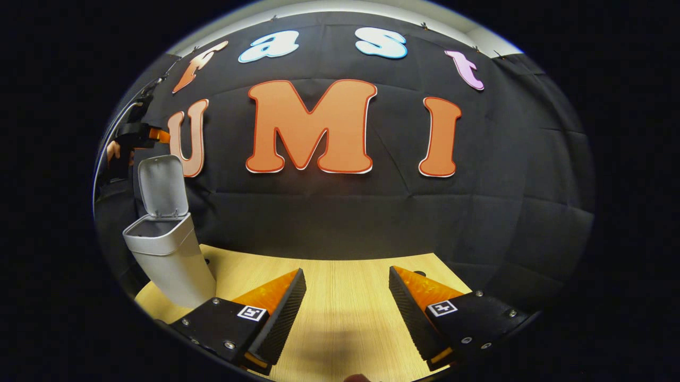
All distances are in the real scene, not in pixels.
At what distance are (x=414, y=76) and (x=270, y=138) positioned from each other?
52.3 centimetres

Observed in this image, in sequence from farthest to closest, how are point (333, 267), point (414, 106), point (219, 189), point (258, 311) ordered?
point (333, 267) → point (219, 189) → point (414, 106) → point (258, 311)

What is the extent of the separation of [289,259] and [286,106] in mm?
642

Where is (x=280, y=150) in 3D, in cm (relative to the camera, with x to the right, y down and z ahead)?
(-16.9, -14.8, 45.1)

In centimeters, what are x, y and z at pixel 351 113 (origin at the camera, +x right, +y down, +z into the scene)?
(3.6, -26.2, 42.3)

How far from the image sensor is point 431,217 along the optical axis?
1.893 feet

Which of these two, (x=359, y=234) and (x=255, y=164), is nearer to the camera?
(x=255, y=164)

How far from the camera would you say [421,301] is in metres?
0.081

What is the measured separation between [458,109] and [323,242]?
752 millimetres

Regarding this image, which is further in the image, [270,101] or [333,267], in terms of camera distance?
[333,267]

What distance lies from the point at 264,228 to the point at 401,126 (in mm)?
599

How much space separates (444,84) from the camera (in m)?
0.393

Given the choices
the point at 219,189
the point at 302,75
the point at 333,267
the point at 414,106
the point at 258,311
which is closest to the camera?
the point at 258,311

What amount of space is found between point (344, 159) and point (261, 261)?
562 millimetres

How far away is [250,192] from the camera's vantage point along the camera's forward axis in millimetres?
501

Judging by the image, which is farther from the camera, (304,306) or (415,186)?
(415,186)

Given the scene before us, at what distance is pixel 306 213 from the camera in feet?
1.770

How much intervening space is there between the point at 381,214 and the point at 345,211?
0.123 m

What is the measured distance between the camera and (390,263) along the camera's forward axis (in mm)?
634

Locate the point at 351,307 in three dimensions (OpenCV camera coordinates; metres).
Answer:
(0.036, 0.378, 0.403)

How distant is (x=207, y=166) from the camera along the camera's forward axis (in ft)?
1.493

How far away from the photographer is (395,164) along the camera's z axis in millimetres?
494

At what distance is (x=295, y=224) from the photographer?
0.555 m
